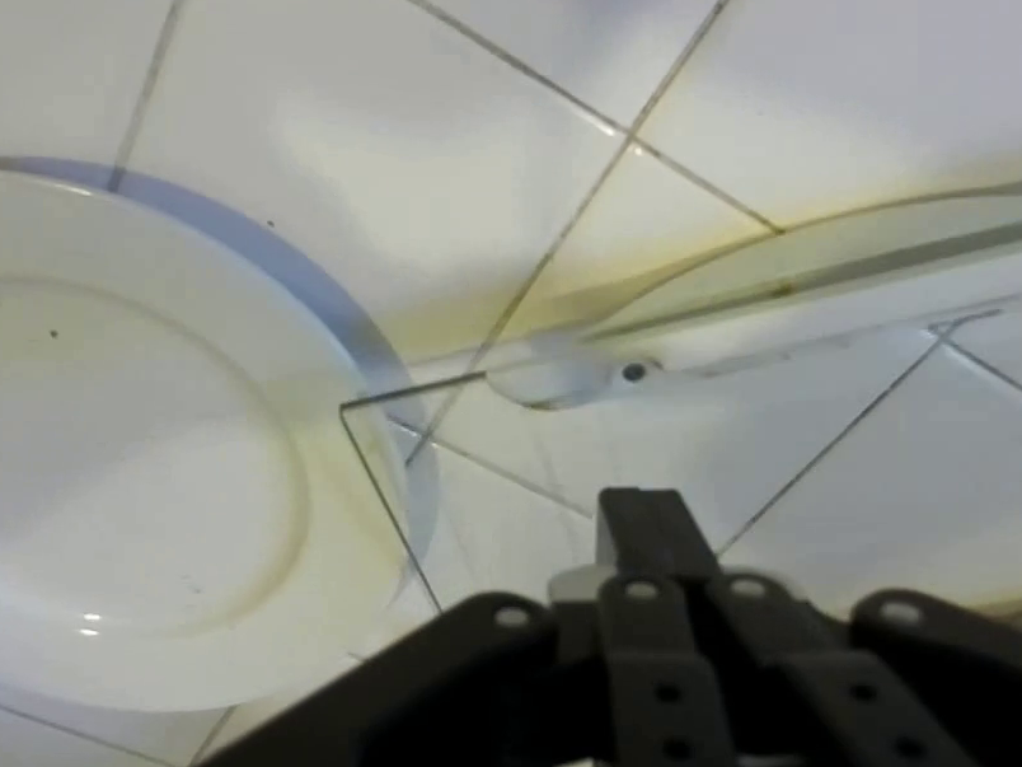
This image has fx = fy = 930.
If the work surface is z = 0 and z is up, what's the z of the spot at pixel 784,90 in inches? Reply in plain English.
It's 0.0 in up.

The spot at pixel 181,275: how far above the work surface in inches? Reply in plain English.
Its height is 0.6 in.

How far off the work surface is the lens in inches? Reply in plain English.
The camera is at 9.4 in.

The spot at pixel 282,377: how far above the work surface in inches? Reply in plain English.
Its height is 0.6 in.

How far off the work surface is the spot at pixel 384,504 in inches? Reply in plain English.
It's 0.8 in up.

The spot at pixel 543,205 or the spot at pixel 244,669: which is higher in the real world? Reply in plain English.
The spot at pixel 244,669 is higher.

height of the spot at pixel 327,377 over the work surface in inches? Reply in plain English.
It's 0.7 in up.

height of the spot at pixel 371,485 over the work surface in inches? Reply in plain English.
Its height is 0.7 in.

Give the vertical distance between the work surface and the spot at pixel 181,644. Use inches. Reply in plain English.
It's 0.7 in up.

